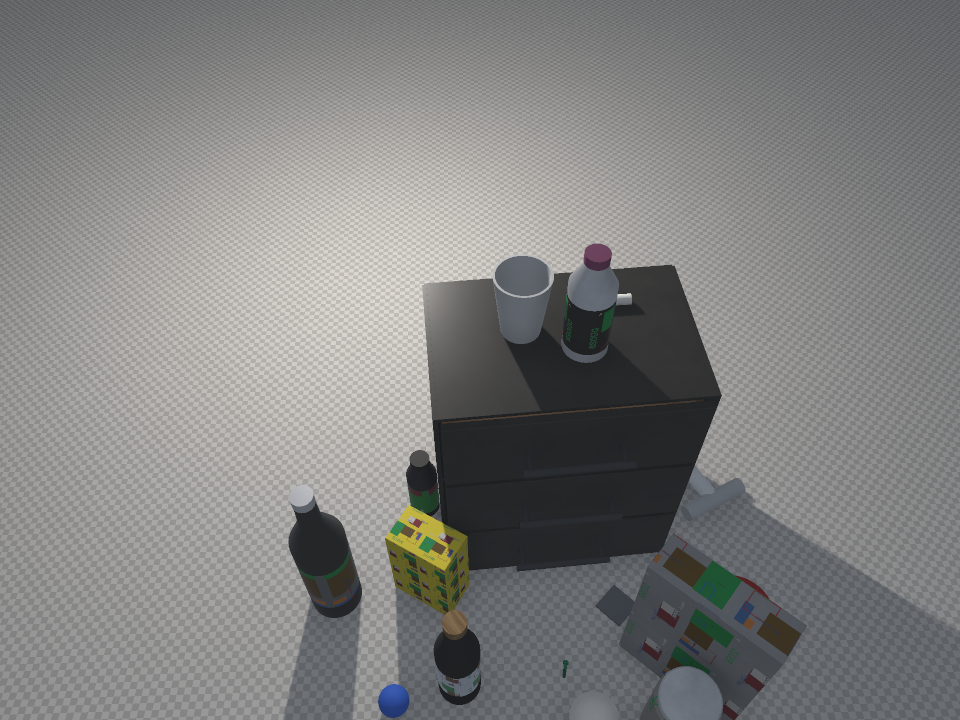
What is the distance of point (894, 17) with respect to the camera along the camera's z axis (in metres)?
2.29

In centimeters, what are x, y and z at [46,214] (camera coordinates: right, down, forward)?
(-96.9, -32.5, 176.8)

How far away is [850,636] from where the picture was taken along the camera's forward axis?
116.0cm

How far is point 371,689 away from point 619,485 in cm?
45.6

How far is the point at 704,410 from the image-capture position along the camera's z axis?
93.9 centimetres

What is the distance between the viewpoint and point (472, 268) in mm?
1650

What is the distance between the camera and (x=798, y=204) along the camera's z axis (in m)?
1.77

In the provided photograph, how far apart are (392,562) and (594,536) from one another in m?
0.30

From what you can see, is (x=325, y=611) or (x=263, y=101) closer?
(x=325, y=611)

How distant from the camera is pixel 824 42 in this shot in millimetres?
2204

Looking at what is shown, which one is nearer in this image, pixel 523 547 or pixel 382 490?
pixel 523 547

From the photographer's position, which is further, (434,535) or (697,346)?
(434,535)

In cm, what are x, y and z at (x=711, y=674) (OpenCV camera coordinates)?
(29.5, 40.1, 100.7)

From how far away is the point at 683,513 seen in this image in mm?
1282

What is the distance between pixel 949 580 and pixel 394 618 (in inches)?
33.48

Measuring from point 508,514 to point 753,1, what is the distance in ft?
6.42

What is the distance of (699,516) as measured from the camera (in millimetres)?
1276
